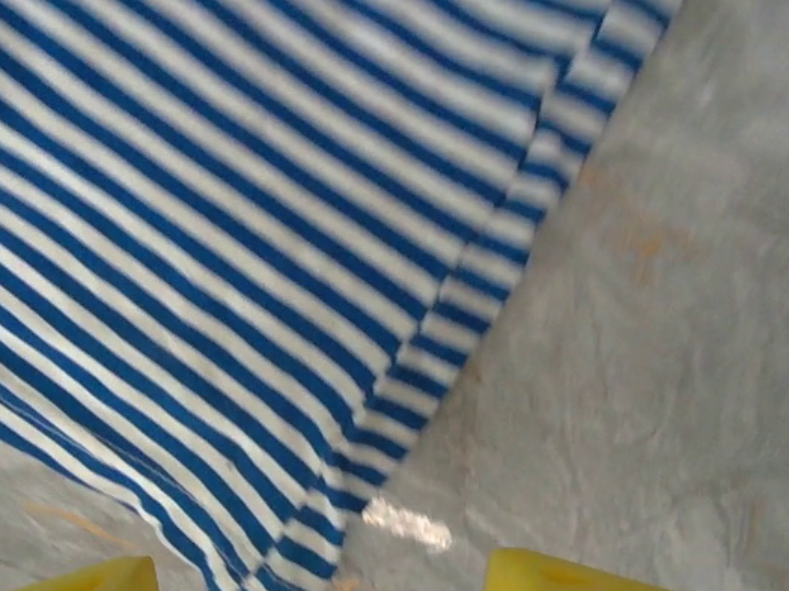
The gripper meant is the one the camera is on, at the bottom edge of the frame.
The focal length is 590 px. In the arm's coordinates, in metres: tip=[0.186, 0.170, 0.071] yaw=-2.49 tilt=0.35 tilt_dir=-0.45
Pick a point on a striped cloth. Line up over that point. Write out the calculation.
Striped cloth: pixel (194, 244)
Spot straight below the gripper: (357, 468)
Gap right in the picture ~ -0.040 m
Gap up in the picture ~ 0.057 m
Picture right, in the arm's axes = (cos(yaw), sin(yaw)) = (cos(-2.49), sin(-2.49)) = (-0.795, -0.606)
Picture up, in the arm's axes = (-sin(yaw), cos(yaw)) = (0.606, -0.795)
Move = gap right * picture right + gap up * picture up = -0.040 * (-0.795, -0.606) + 0.057 * (0.606, -0.795) = (0.066, -0.021) m
New position = tip + move = (0.186, 0.170) + (0.066, -0.021) = (0.252, 0.149) m
Length of the move = sqrt(0.066**2 + (-0.021)**2) = 0.069 m
Lined up before moving (within 0.02 m)? 0.069 >= 0.02, so no
